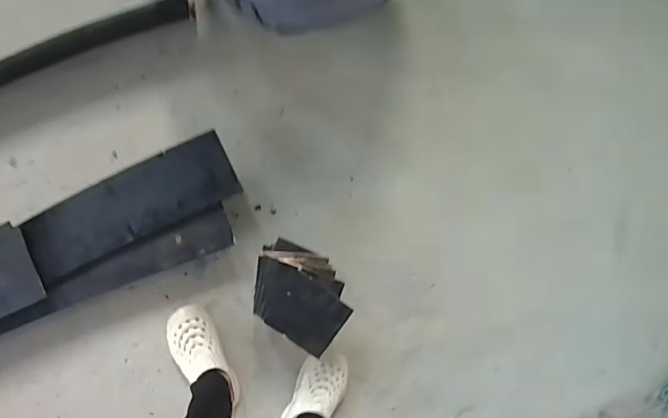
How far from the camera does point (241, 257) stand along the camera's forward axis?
45.71 inches

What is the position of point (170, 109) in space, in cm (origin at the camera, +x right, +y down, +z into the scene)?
(-37.2, -24.7, 112.2)

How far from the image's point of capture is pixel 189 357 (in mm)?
1075

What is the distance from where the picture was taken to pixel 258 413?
1.157m

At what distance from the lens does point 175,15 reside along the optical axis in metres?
1.100

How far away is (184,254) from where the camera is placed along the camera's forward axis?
105.7cm

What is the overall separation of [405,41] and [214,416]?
106.8 centimetres

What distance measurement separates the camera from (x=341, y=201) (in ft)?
4.022

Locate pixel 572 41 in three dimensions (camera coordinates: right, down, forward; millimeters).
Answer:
(805, -594, 1475)

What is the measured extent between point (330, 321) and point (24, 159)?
2.681 ft

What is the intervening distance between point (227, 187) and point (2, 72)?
0.637 meters

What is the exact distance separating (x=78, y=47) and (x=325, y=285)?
31.51 inches

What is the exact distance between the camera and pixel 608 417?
1.431 m

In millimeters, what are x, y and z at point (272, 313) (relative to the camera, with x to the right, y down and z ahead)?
(-126, 215, 1011)

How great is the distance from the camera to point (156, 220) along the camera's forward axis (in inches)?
39.87

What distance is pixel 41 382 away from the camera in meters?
1.029
